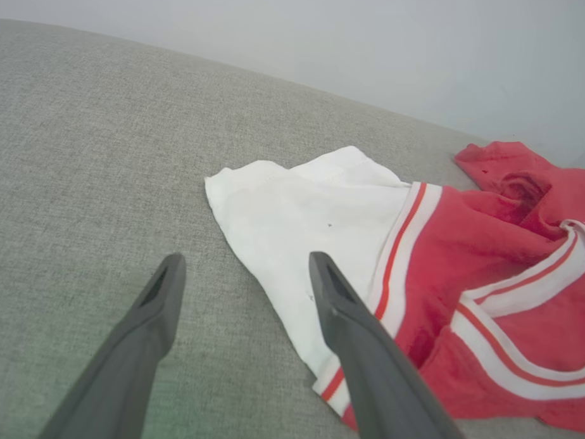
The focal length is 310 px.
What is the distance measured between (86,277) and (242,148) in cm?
13.4

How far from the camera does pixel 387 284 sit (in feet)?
0.556

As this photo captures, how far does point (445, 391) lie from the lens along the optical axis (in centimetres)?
12.9

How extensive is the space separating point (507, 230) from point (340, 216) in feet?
0.353

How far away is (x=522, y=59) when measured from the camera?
0.520m

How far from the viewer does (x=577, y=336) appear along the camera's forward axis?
0.576 ft

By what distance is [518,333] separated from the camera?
0.538ft

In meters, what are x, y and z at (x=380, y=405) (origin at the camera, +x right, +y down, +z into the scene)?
(0.017, 0.037, 0.061)

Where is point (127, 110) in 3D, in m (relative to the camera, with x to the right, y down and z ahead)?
(-0.121, -0.080, 0.215)

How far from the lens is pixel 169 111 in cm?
22.9

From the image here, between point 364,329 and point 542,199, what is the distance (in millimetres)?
229

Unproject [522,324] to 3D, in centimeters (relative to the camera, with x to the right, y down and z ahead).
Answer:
(11.9, 5.5, 16.9)

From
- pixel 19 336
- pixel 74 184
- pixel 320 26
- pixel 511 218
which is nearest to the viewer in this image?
pixel 19 336

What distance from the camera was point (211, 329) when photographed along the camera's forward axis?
0.447ft

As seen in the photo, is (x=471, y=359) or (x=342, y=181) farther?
(x=342, y=181)

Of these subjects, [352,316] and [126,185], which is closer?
[352,316]

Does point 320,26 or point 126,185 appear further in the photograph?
point 320,26

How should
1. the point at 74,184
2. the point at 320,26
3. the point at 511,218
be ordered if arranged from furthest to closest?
the point at 320,26, the point at 511,218, the point at 74,184

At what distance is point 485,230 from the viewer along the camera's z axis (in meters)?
0.206

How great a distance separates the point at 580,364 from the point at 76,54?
413mm

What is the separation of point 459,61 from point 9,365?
0.633 metres

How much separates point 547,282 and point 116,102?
305mm

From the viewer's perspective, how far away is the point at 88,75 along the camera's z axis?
0.234 m
